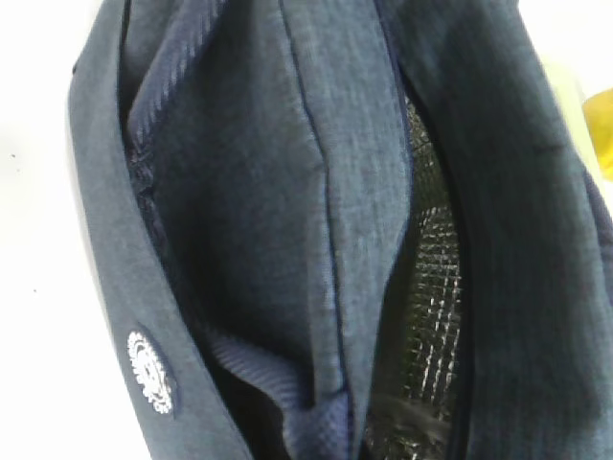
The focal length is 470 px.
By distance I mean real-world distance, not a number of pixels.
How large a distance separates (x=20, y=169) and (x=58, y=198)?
0.024m

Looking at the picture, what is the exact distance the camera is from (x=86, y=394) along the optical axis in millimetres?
253

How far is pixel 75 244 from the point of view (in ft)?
0.833

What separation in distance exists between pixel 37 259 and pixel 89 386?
7.3 centimetres

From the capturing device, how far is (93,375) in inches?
10.01

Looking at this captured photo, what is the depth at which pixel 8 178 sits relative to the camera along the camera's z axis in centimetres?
24.7

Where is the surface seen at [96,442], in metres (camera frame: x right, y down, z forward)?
(-0.112, 0.121, 0.253)

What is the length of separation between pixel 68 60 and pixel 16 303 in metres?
0.132

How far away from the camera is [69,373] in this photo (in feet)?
0.823

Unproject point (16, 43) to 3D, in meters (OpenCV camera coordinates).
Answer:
(-0.154, -0.091, 0.253)

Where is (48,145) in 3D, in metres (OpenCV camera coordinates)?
(-0.137, -0.037, 0.253)

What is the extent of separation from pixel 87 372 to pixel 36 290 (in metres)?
0.051

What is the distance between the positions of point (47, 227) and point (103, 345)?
7.0 centimetres

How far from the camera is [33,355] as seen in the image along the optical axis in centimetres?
24.6

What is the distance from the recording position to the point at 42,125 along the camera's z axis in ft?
0.830

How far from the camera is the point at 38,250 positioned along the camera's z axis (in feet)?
0.817

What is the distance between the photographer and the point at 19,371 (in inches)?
9.58

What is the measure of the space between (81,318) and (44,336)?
1.9 cm
